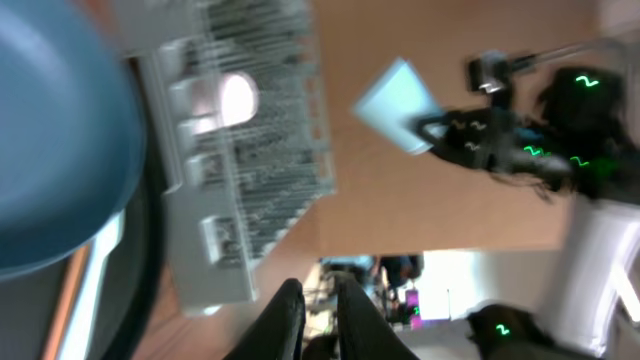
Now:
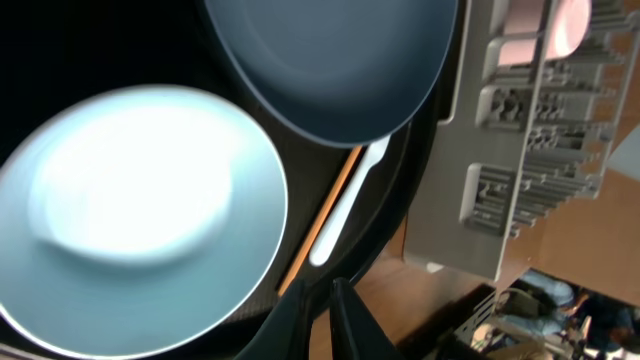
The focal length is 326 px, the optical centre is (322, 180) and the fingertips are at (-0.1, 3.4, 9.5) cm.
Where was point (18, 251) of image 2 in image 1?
out of view
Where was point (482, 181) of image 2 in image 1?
[220, 229]
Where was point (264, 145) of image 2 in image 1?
out of view
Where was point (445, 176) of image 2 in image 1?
[189, 233]
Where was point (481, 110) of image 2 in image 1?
[196, 175]
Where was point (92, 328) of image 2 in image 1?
out of view
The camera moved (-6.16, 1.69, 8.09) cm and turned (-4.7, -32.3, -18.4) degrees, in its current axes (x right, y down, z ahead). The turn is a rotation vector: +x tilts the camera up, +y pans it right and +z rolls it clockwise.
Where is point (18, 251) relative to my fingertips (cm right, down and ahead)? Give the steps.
In image 1: out of view, so can't triangulate
Depth by eye ≈ 12.4 cm
Right of the camera = (x - centre x) * depth / focal length = (18 - 322) * 12.4 / 326 = -11.6 cm
Down from the camera = (y - centre y) * depth / focal length = (251 - 180) * 12.4 / 326 = 2.7 cm
From the fingertips = (right, down, depth) - fingertips = (-11.6, 2.7, 12.4) - (-0.1, 3.4, 9.5) = (-11.5, -0.7, 2.9) cm
Between the fingers? no
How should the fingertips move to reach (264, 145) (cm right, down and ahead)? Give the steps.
In image 1: out of view, so can't triangulate
Depth by eye ≈ 16.2 cm
Right of the camera = (x - centre x) * depth / focal length = (264 - 322) * 16.2 / 326 = -2.9 cm
Down from the camera = (y - centre y) * depth / focal length = (145 - 180) * 16.2 / 326 = -1.7 cm
From the fingertips = (right, down, depth) - fingertips = (-2.9, -1.7, 16.2) - (-0.1, 3.4, 9.5) = (-2.8, -5.1, 6.7) cm
Between the fingers? no
